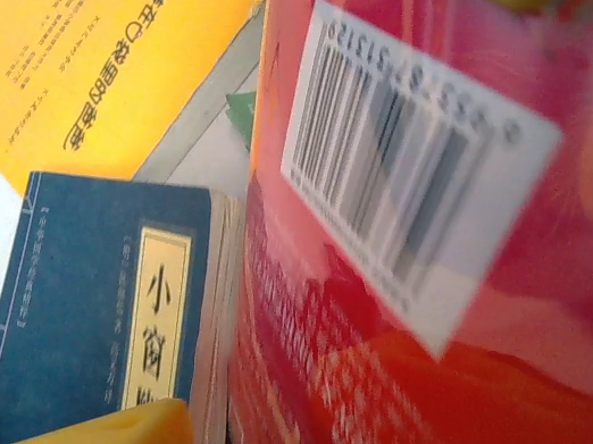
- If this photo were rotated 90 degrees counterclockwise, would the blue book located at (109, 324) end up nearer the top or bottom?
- Bottom.
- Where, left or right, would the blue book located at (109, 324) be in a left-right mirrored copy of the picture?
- Right.
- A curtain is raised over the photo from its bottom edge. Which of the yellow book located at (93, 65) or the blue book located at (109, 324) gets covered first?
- The blue book.
